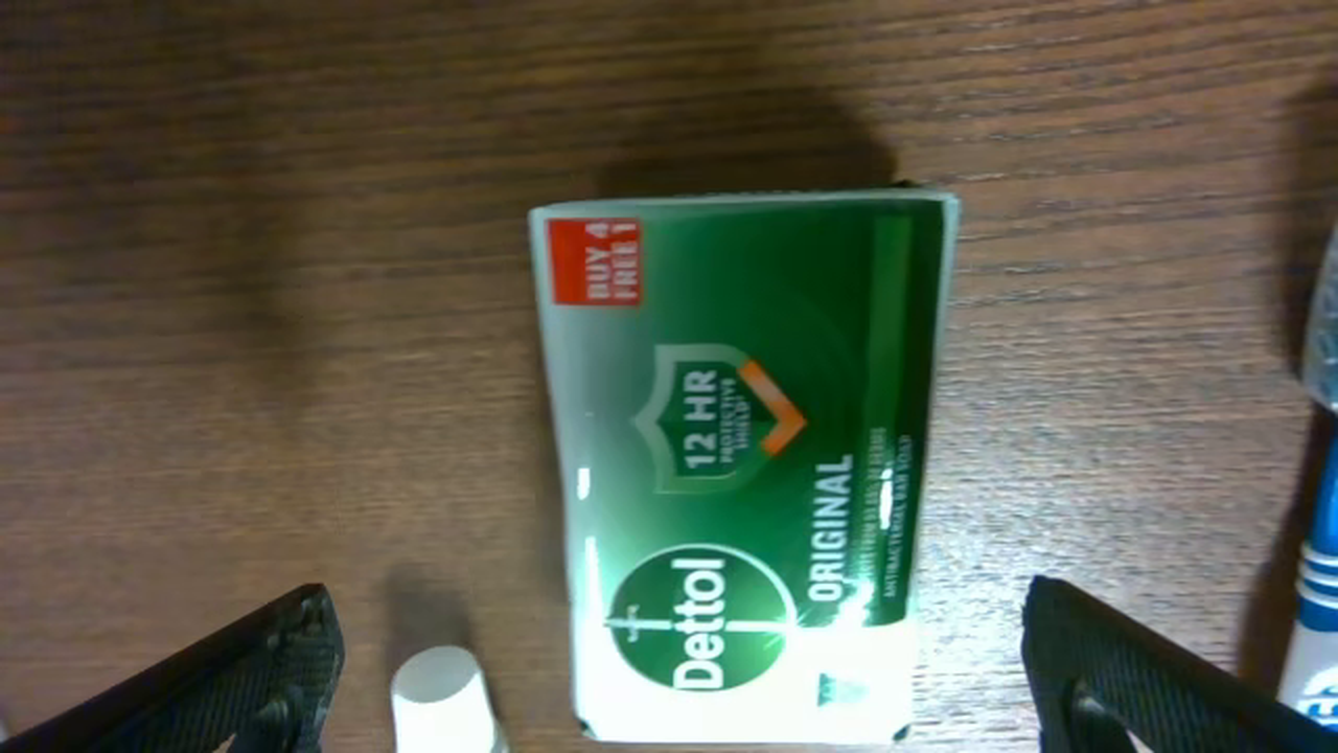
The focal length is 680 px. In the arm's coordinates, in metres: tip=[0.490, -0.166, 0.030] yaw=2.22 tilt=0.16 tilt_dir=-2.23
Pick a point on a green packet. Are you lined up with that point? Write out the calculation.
Green packet: pixel (741, 310)
Where the gripper would land: (663, 592)
Offset right in the image ≈ 0.010 m
Offset up in the image ≈ 0.043 m
Image right, in the arm's axes = (cos(yaw), sin(yaw)) = (cos(2.22), sin(2.22)) = (-0.605, 0.797)
Image up, in the arm's axes = (-sin(yaw), cos(yaw)) = (-0.797, -0.605)
Move = offset right × image right + offset up × image up = 0.010 × (-0.605, 0.797) + 0.043 × (-0.797, -0.605) = (-0.040, -0.018) m
Goal = tip + move = (0.490, -0.166) + (-0.040, -0.018) = (0.450, -0.184) m
Length of the move = √((-0.040)² + (-0.018)²) = 0.044 m
Lined up (within 0.02 m)? 0.044 ≥ 0.02, so no
